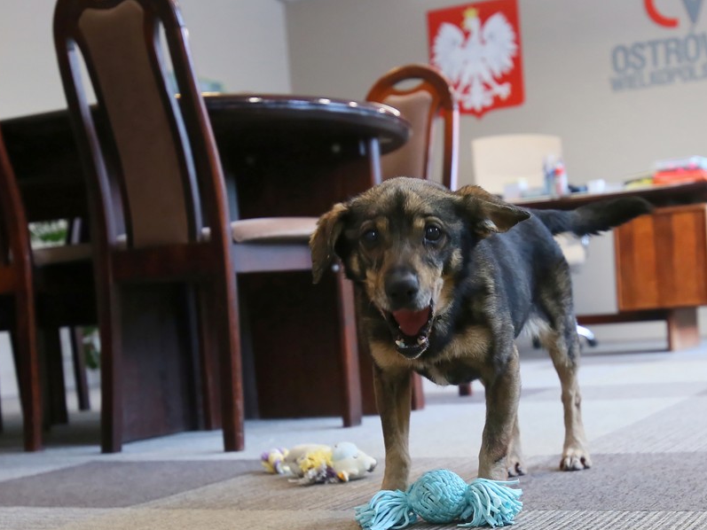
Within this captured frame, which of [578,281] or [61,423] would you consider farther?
[578,281]

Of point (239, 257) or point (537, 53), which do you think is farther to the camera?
point (537, 53)

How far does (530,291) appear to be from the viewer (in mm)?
1822

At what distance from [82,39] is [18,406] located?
8.87 feet

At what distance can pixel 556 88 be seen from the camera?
7698 millimetres

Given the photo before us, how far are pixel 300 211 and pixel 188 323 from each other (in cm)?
49

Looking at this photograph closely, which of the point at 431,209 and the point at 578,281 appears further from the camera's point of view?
the point at 578,281

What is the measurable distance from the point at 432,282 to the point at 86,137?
1468 millimetres

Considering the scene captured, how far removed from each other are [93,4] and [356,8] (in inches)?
238

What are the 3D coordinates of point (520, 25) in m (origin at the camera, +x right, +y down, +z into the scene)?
(1.24, -1.78, 7.80)

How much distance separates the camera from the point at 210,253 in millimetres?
2528

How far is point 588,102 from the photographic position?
7.59 m

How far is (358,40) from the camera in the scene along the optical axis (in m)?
8.38

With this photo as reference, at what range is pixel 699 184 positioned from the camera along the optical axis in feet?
17.0

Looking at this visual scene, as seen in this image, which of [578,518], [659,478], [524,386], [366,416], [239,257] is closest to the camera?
[578,518]

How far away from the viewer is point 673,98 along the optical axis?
7338 mm

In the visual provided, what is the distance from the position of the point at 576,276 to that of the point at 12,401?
13.1 feet

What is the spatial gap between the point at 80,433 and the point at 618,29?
5.52 meters

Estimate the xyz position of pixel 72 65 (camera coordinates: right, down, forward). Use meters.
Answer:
(-0.71, -0.50, 2.62)

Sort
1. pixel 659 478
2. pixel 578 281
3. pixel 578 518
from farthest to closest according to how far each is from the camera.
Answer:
pixel 578 281, pixel 659 478, pixel 578 518

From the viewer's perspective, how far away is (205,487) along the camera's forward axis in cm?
195

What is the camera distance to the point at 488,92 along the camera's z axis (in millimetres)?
7898

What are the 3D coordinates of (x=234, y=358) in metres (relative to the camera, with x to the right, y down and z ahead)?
(-0.28, 0.22, 2.48)
